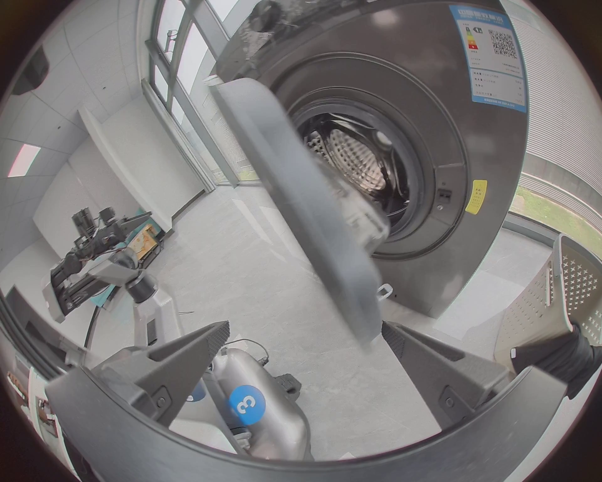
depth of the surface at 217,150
208.1 cm
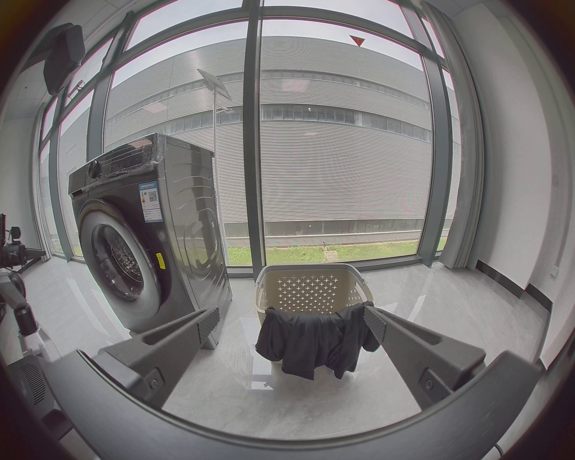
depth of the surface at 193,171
48.8 cm
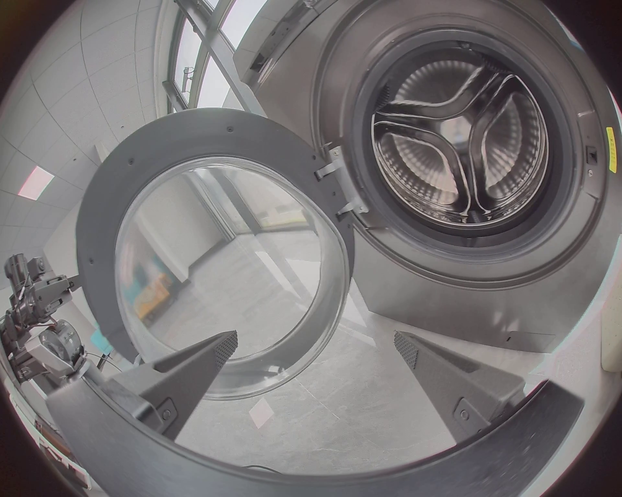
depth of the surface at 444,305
29.8 cm
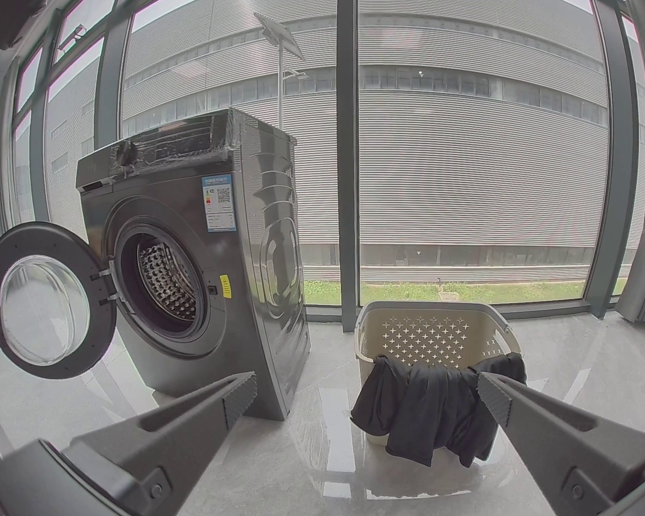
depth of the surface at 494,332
51.4 cm
